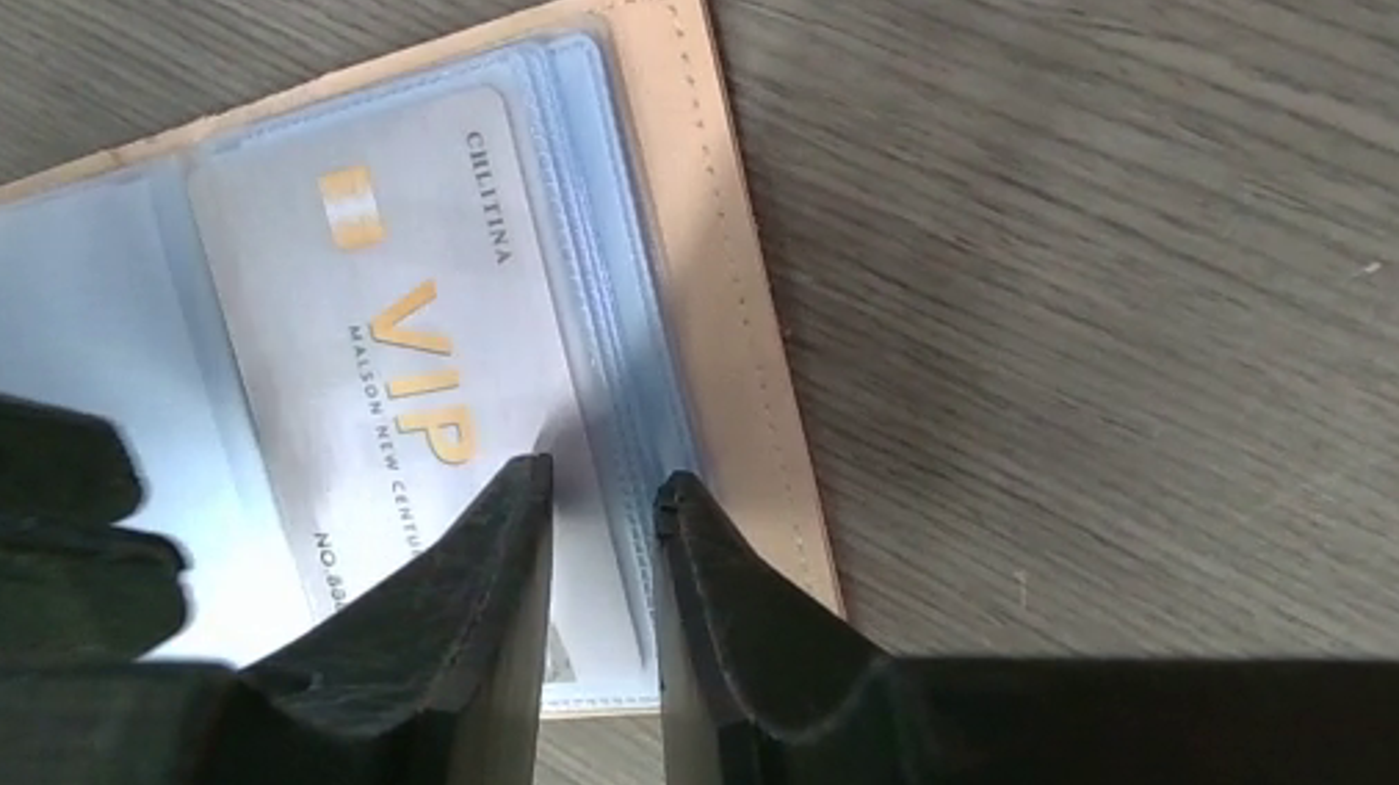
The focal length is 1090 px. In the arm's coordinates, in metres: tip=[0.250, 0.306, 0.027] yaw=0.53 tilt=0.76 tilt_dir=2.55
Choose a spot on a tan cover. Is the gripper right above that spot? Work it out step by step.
Tan cover: at (648, 15)
Where the gripper would land: (613, 477)
Gap right in the image ≈ 0.004 m
Gap up in the image ≈ 0.062 m
Image right, in the arm's axes = (cos(yaw), sin(yaw)) = (cos(0.53), sin(0.53)) = (0.863, 0.506)
Image up, in the arm's axes = (-sin(yaw), cos(yaw)) = (-0.506, 0.863)
Move = gap right × image right + gap up × image up = 0.004 × (0.863, 0.506) + 0.062 × (-0.506, 0.863) = (-0.028, 0.056) m
Goal = tip + move = (0.250, 0.306) + (-0.028, 0.056) = (0.222, 0.362) m
Distance to move = √((-0.028)² + 0.056²) = 0.063 m
Lined up (within 0.02 m)? 0.063 ≥ 0.02, so no
